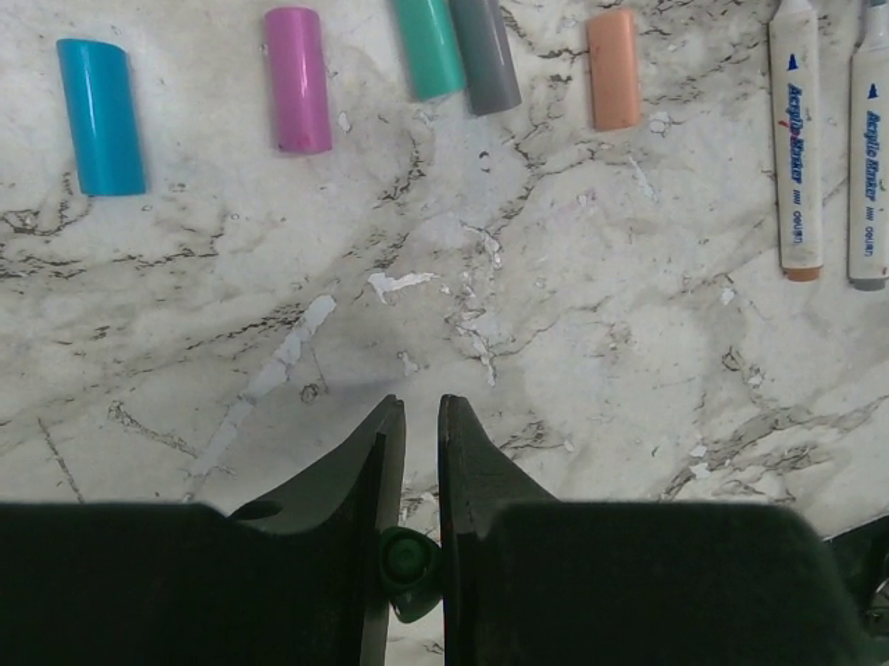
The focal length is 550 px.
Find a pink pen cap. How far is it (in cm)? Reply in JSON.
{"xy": [292, 27], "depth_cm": 12.0}
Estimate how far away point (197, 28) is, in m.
0.120
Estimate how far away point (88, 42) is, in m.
0.108
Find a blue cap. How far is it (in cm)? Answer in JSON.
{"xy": [93, 65], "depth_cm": 11.0}
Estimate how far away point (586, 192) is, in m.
0.169
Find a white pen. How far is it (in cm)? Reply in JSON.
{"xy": [795, 89], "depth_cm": 17.5}
